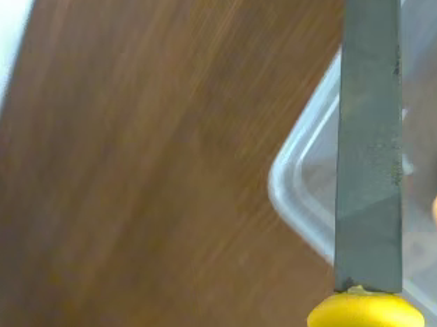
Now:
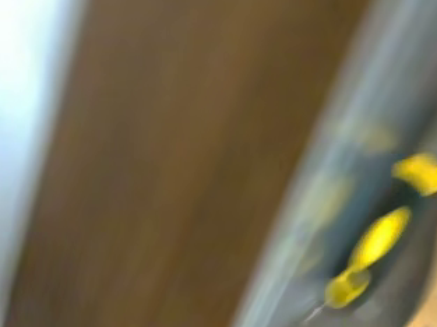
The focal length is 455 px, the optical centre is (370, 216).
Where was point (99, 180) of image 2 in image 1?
[103, 31]
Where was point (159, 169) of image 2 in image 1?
[176, 16]
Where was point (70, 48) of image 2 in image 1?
out of view
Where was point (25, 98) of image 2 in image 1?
out of view
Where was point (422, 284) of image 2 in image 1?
out of view
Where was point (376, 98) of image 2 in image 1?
out of view
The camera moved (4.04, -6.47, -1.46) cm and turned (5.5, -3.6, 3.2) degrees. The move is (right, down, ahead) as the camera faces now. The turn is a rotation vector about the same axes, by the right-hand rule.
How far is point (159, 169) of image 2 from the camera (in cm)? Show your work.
Same point in image 1: (176, 16)
Lens distortion: small
Corrected for the turn = (176, 16) rotated by (-5.5, 3.6, -3.2) degrees = (206, 80)
Parallax in y = 80 - 169 = -89 px
Pixels from centre = 80 - 216 = -136 px
Depth = (focal length * move down - pixels from centre * move ahead) / parallax = (455 * (-6.47) - (-136) * (-1.46)) / (-89) = (-2943.85 - 198.56) / (-89) = -3142.41 / (-89) = 35.3 cm
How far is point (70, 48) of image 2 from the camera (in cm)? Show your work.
Same point in image 1: out of view, so can't triangulate
Estimated depth ≈ 34.7 cm
